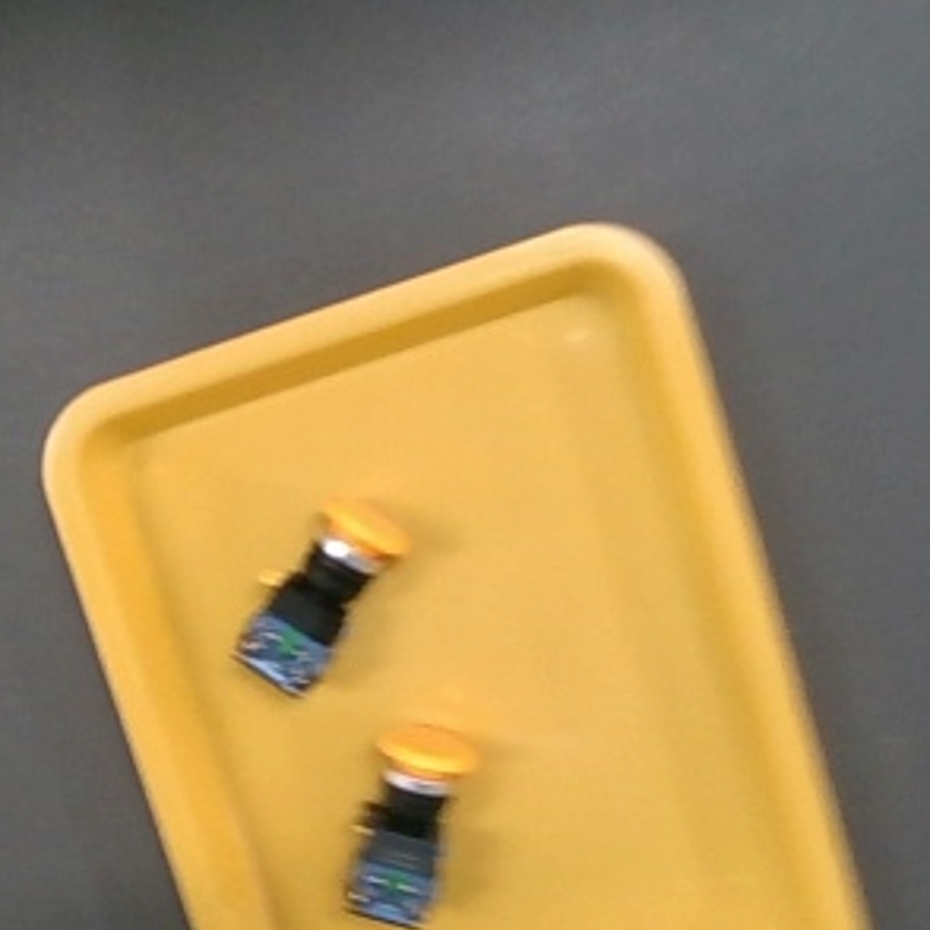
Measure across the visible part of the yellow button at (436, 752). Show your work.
Physical size ≈ 4.1 cm
Opposite edges: (381, 752), (476, 752)
Size in the image = 476 − 381 = 95 px
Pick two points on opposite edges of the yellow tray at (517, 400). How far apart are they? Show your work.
Physical size ≈ 26.5 cm
Opposite edges: (148, 785), (772, 598)
Size in the image = √((772 − 148)² + (785 − 598)²) = 651 px
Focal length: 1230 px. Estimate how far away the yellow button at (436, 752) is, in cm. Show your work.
Depth = focal length × physical size ÷ size in the image = 1230 × 4.1 ÷ 95 = 53.1 cm
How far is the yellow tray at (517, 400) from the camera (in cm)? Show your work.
Depth = focal length × physical size ÷ size in the image = 1230 × 26.5 ÷ 651 = 50.1 cm
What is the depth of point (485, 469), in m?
0.512
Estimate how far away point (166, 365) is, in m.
0.498
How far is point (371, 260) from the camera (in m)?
0.505
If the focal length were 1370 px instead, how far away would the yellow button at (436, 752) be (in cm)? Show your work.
Depth = focal length × physical size ÷ size in the image = 1370 × 4.1 ÷ 95 = 59.1 cm
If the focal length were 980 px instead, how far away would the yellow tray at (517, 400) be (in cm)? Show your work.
Depth = focal length × physical size ÷ size in the image = 980 × 26.5 ÷ 651 = 39.9 cm
